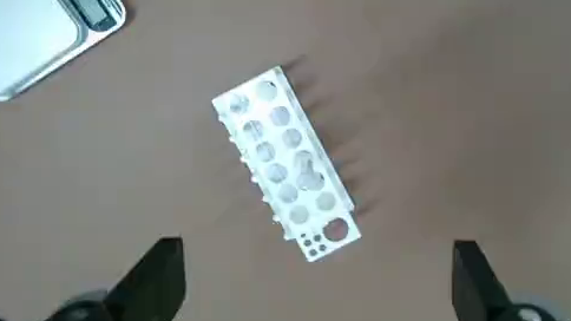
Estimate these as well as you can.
[INFO] camera depth of the white tube rack at (x=286, y=164): 521 mm
[INFO] lateral gap to the white tube rack at (x=286, y=164): left 65 mm
